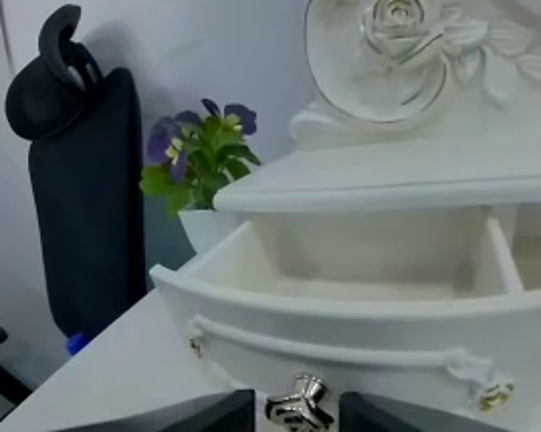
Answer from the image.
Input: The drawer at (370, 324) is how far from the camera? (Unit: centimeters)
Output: 9.1cm.
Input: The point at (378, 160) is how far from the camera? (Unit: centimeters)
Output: 19.5cm.
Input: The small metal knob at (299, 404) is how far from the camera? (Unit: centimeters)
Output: 9.6cm.
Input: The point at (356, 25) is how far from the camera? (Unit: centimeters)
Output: 22.3cm.
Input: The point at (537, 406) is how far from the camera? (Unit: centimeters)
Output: 9.1cm.
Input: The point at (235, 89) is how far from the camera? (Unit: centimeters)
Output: 39.1cm.
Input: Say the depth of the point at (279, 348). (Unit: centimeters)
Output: 10.4cm.
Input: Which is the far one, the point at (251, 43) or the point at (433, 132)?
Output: The point at (251, 43).
